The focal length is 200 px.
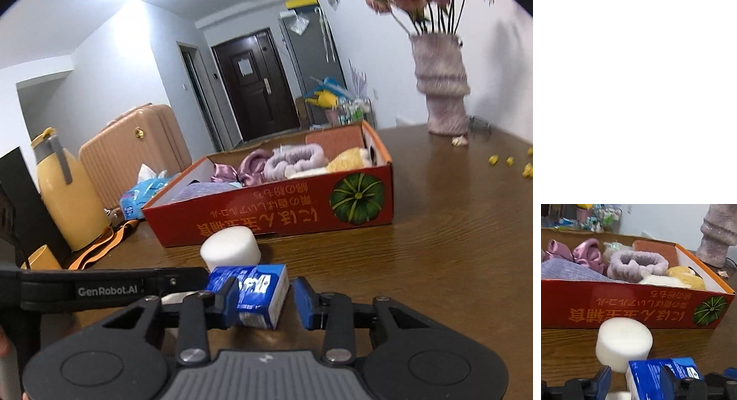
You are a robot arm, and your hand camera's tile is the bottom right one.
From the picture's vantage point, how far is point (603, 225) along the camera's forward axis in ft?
6.381

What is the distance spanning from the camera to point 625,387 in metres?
0.188

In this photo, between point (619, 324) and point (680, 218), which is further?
point (680, 218)

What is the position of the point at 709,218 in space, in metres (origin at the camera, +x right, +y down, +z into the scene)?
(0.231, -0.279, 0.596)

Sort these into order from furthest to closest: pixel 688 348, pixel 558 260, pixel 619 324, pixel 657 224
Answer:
pixel 657 224, pixel 688 348, pixel 558 260, pixel 619 324

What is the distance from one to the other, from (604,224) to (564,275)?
1887 millimetres

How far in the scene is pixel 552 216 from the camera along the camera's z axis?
145.30 inches

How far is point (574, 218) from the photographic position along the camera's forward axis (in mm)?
2674

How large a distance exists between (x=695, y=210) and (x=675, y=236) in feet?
0.748

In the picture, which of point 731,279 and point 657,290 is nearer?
point 657,290

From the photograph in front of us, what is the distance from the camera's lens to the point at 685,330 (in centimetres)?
29.7

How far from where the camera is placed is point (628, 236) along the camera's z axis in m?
0.417

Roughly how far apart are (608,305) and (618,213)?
1952 millimetres

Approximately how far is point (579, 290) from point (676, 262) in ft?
0.915

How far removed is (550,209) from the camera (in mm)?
3724

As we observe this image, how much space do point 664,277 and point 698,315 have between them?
3.20 inches

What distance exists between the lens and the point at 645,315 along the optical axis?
0.852ft

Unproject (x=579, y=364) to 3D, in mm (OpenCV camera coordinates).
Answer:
(-63, 65, 199)

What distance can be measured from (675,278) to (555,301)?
19.1 cm

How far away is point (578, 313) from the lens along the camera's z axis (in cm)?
22.7

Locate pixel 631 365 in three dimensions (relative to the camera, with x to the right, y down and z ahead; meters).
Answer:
(-0.007, 0.061, 0.185)

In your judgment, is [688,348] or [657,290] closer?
[657,290]

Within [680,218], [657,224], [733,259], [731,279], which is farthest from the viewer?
[657,224]
